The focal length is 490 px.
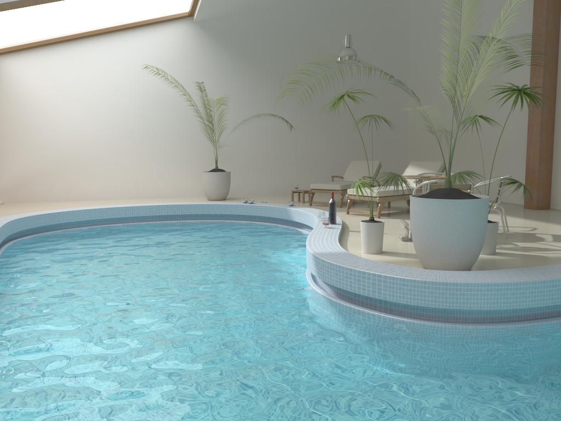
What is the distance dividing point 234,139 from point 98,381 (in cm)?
962

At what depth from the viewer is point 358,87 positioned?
12707 millimetres

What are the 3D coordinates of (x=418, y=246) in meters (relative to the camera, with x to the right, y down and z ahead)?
(1.20, 0.32, 4.23)

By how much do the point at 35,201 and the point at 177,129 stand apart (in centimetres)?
358

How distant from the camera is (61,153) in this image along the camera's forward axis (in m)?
11.0

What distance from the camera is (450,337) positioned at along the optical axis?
3.39 meters

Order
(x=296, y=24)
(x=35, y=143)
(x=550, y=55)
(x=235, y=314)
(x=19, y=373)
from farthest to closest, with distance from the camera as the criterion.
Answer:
(x=296, y=24), (x=35, y=143), (x=550, y=55), (x=235, y=314), (x=19, y=373)

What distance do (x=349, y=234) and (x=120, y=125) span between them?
23.7 ft

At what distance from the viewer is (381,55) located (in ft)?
41.9

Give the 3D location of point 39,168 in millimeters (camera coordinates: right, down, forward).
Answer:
(-5429, -955, 10930)

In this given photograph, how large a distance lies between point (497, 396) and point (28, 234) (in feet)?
24.8

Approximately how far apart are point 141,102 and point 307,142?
4196mm

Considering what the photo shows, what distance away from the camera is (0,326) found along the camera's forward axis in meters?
3.70

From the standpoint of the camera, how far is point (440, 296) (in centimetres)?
361

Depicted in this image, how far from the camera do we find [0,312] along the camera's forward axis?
4.05 m

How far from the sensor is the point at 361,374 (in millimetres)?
2836

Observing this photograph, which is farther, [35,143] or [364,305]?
[35,143]

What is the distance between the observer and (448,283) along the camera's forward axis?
3582 mm

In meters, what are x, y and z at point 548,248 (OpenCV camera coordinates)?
(2.86, 0.40, 5.19)

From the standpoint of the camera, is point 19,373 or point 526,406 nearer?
point 526,406

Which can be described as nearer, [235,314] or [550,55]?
[235,314]

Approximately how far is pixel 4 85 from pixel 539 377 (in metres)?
11.4

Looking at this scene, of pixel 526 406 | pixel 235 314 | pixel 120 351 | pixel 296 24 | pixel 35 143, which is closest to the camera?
pixel 526 406
